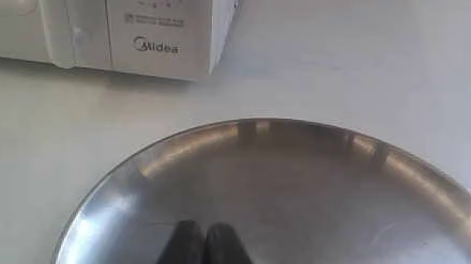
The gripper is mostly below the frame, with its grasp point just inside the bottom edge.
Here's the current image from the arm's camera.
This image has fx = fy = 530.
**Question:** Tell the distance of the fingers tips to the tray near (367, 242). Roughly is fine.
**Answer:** Estimated at 20 cm.

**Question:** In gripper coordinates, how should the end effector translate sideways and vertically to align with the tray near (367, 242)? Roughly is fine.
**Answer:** Move the gripper 9 cm right and 10 cm down.

